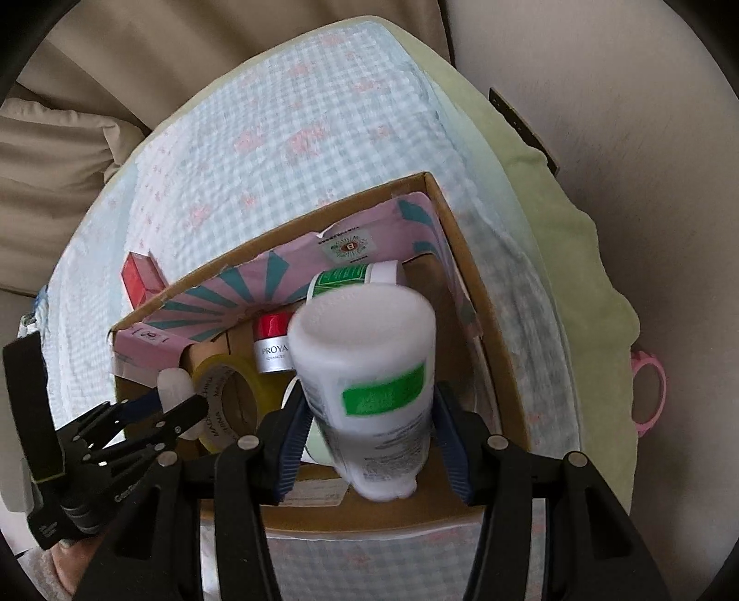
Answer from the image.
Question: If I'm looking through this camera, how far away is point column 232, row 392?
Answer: 245 mm

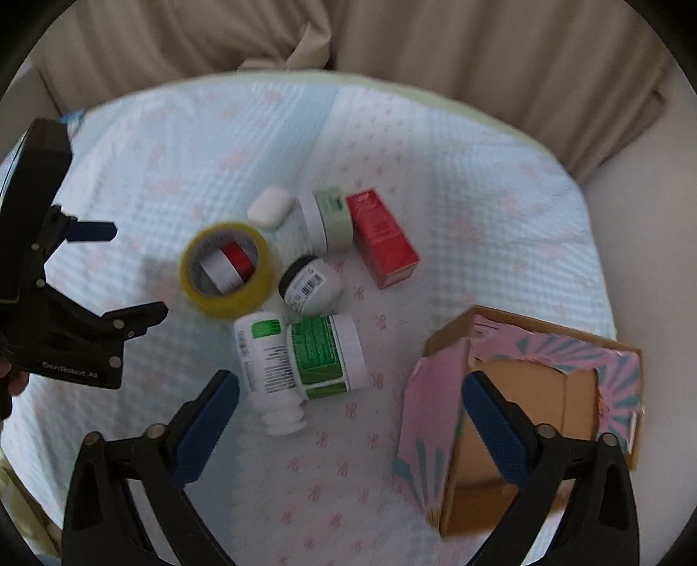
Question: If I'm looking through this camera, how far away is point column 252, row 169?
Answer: 316 mm

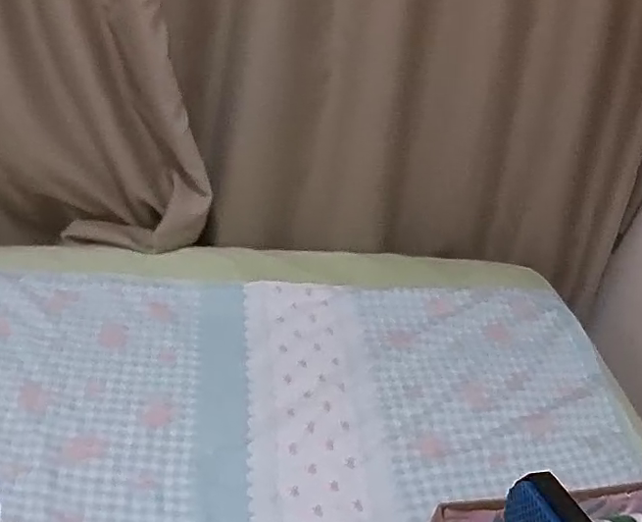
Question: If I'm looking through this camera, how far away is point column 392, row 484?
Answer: 666 mm

